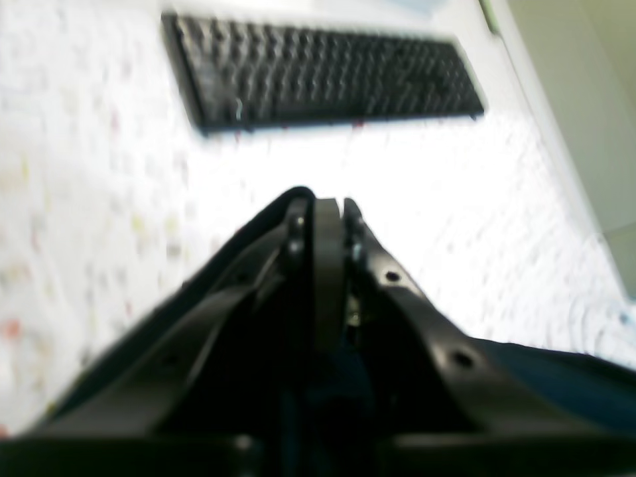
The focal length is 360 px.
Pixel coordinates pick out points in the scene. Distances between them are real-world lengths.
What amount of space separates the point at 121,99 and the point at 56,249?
14.6 centimetres

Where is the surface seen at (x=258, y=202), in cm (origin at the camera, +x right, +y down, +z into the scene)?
(-5.7, -3.4, 34.4)

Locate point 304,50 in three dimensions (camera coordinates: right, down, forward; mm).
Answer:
(-16, -222, 426)

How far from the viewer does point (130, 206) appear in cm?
29.3

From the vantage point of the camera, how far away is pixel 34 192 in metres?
0.268

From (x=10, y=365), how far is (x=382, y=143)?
406 mm

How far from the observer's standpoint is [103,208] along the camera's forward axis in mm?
284

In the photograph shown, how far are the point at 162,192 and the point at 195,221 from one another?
0.119ft

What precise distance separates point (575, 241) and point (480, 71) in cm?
31.5

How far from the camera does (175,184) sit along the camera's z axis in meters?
0.315

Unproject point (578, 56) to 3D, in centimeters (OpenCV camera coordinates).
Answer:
(44.9, -31.3, 61.2)

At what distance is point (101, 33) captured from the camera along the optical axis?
1.103 feet

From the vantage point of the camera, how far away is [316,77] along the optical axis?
1.371ft

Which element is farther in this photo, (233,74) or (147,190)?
(233,74)

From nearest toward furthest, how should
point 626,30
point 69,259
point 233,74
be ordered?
point 69,259 → point 233,74 → point 626,30

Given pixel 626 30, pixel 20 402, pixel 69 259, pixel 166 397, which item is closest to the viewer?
pixel 166 397

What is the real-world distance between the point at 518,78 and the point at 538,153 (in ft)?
0.517

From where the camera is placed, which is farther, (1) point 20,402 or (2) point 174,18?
(2) point 174,18

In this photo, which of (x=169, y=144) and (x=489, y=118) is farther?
(x=489, y=118)

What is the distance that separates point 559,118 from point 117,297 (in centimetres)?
73.9

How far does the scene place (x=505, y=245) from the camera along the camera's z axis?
1.581ft

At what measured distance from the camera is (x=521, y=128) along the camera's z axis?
598 mm

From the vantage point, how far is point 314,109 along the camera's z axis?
0.401 metres
